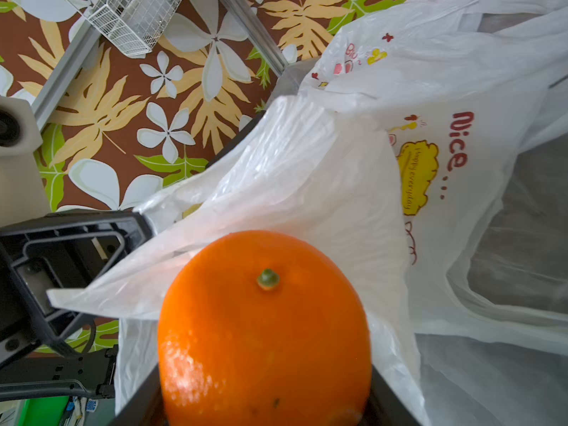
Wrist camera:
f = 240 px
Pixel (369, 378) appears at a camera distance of 6.6 centimeters.
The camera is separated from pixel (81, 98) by 47.6 centimeters.
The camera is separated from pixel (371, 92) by 34.6 centimeters.
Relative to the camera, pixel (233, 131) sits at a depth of 73.8 centimeters.
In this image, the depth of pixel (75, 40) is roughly 43.2 centimeters.
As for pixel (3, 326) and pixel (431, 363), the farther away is pixel (431, 363).
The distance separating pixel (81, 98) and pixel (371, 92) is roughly 57.9 centimeters.
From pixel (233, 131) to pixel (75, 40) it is 40.4 centimeters.
